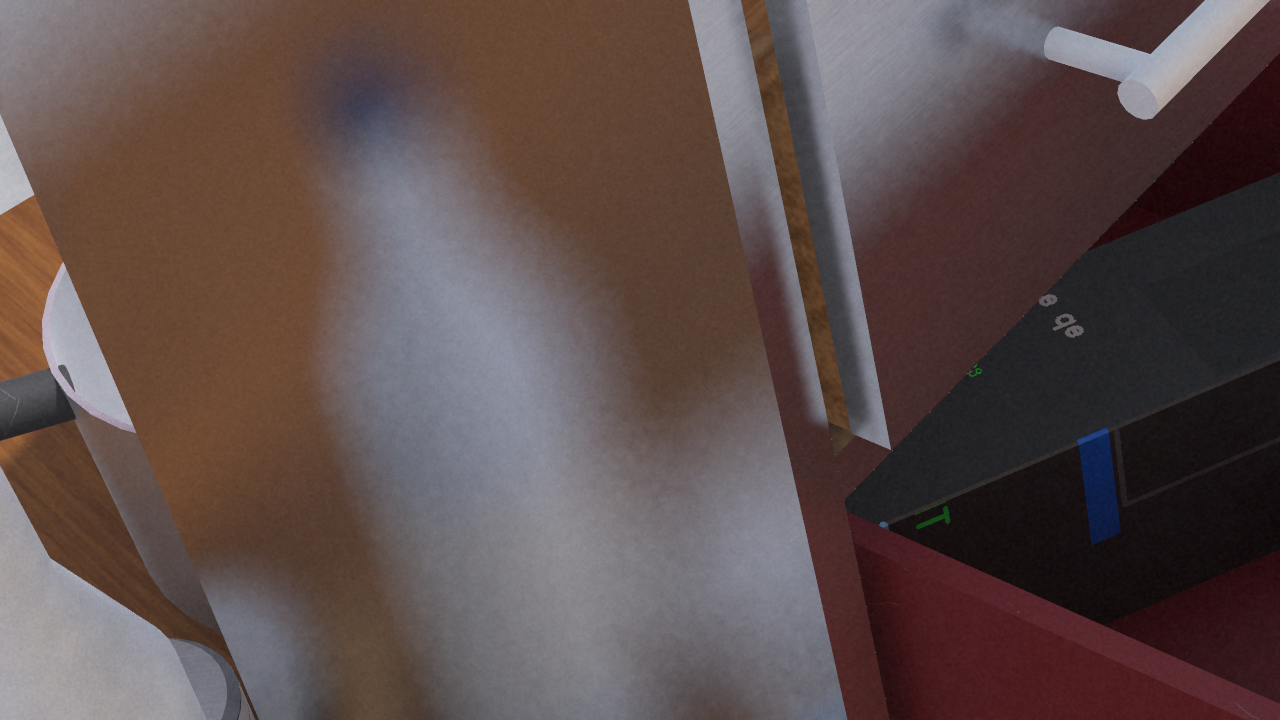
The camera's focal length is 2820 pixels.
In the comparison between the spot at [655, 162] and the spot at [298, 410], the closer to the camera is the spot at [655, 162].
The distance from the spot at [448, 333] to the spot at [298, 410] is 0.107 metres.
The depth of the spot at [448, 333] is 0.734 metres.
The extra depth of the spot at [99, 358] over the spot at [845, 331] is 0.514 metres.
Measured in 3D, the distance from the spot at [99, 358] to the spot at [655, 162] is 0.593 metres.
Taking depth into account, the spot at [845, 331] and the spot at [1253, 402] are 0.182 metres apart.
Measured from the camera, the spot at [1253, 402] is 0.785 metres away.
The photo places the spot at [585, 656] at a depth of 0.800 metres.
